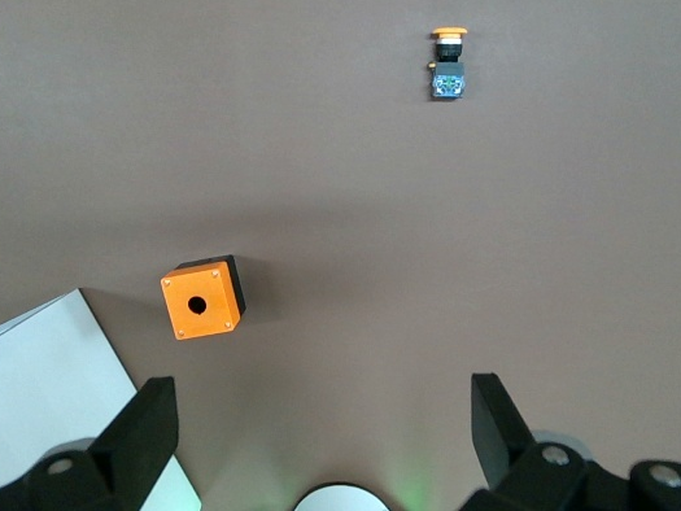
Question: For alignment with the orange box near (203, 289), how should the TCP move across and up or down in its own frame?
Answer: The alignment correction needed for the orange box near (203, 289) in the end effector's frame is 16 centimeters to the left and 9 centimeters down.

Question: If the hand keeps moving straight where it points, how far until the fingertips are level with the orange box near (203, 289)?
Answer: The approach-axis offset between the TCP and the orange box is 41 centimeters.

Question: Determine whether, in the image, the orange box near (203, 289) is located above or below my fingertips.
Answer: In the image, the orange box near (203, 289) is above the fingertips.

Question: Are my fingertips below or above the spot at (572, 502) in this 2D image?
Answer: The fingertips appear above the spot at (572, 502) in the 2D image.

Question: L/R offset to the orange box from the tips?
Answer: Seen from the wrist camera, the orange box is offset from the fingertips by 16 centimeters to the left.

